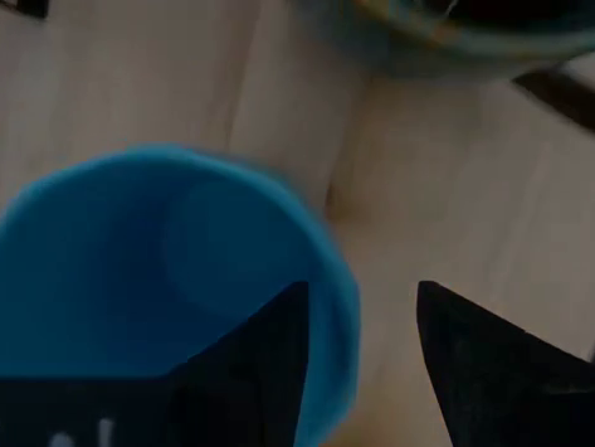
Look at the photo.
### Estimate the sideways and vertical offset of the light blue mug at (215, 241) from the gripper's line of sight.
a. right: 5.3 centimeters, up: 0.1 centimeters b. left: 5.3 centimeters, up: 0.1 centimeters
b. left: 5.3 centimeters, up: 0.1 centimeters

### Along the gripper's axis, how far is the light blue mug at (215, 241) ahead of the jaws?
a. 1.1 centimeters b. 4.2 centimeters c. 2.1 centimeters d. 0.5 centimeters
b. 4.2 centimeters

